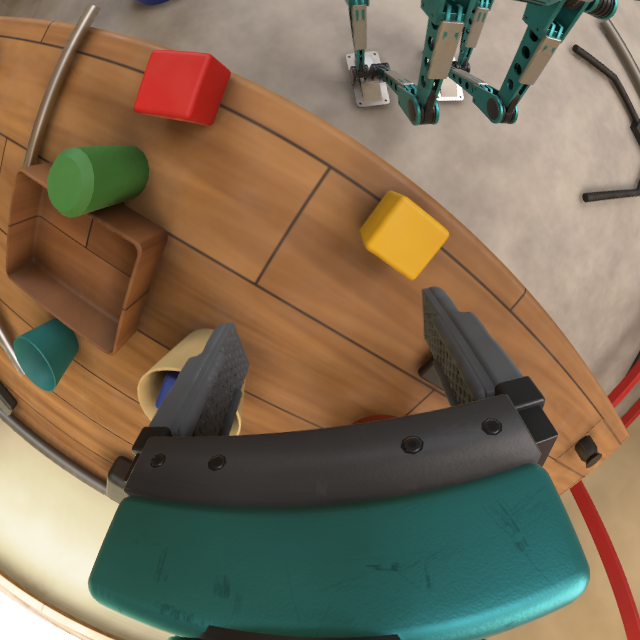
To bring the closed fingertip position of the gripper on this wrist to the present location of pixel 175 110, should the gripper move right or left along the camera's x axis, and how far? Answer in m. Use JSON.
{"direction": "left", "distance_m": 0.100}

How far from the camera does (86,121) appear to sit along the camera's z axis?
0.185 m

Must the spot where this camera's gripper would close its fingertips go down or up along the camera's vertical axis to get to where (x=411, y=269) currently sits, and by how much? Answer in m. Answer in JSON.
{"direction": "up", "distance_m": 0.040}

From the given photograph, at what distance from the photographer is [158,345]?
11.88 inches

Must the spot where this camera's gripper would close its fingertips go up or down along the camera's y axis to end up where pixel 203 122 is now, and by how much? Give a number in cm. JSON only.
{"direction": "up", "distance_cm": 15.0}

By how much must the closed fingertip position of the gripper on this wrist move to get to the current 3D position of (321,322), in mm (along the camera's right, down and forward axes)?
(-4, -2, 129)

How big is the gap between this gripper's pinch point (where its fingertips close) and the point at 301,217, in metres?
0.122

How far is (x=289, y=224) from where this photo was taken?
24.0 centimetres

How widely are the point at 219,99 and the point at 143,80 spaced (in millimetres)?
62

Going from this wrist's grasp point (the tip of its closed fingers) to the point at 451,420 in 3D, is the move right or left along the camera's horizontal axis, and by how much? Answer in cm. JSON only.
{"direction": "right", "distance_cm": 2.3}

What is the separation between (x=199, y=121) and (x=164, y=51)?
0.062 metres

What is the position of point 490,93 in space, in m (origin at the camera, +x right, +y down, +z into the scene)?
(0.392, -0.521, 0.487)

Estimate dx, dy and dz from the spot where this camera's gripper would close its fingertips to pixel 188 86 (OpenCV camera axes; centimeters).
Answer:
(-9.1, -15.6, -0.9)

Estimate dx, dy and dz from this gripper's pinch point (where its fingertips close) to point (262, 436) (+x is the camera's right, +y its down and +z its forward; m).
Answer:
(-0.019, 0.023, -0.086)

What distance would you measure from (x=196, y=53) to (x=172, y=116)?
0.155 feet

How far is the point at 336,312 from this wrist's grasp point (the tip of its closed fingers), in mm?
125

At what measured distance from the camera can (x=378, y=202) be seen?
229 millimetres

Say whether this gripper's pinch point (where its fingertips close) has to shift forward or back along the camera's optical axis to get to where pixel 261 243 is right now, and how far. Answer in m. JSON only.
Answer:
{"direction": "forward", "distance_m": 0.094}

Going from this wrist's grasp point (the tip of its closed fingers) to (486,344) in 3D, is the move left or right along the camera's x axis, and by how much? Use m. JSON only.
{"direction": "right", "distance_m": 0.051}

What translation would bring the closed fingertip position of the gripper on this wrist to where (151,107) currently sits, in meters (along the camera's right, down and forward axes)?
(-0.119, -0.149, -0.004)
